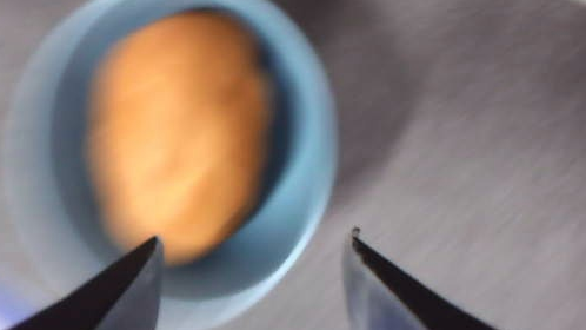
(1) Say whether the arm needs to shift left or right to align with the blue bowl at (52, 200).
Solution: left
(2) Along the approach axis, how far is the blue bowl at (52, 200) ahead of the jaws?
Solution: about 8 centimetres
